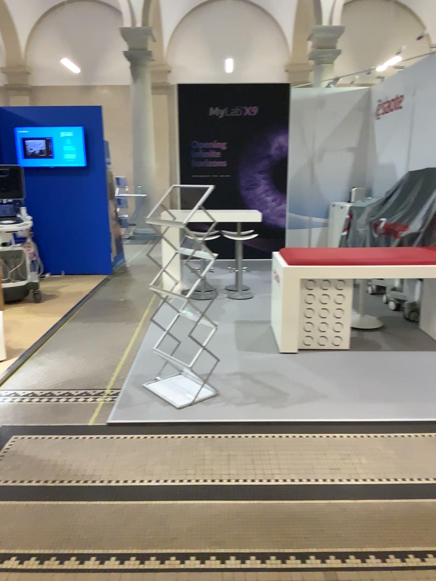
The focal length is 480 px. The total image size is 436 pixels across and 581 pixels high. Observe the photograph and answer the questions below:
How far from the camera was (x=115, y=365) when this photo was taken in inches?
152

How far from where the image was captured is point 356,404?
319 cm

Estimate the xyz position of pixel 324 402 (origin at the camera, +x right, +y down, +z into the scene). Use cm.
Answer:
(72, 79, 324)

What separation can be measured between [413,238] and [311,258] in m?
1.31

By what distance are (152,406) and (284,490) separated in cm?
116

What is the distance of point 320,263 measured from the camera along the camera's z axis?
401 centimetres

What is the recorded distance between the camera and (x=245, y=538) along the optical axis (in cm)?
203

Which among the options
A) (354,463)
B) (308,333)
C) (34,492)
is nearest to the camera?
(34,492)

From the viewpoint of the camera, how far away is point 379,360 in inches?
154

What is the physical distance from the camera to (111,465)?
2527mm

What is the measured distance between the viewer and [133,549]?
1976 millimetres

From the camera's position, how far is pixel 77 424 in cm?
296

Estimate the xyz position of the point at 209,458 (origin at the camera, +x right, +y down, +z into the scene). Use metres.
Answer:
(-0.04, 0.94, 2.59)

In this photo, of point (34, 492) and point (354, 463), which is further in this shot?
point (354, 463)

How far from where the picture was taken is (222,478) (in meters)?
2.41

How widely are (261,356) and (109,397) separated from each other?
1324mm

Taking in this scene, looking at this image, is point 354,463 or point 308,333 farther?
point 308,333

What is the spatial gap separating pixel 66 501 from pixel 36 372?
1.68 meters

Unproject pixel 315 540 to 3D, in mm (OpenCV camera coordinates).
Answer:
(412, 1070, 2014)

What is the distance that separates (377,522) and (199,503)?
31.1 inches

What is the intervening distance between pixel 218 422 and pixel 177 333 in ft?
3.01

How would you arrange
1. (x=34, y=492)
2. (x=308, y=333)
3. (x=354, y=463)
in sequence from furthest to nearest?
(x=308, y=333)
(x=354, y=463)
(x=34, y=492)
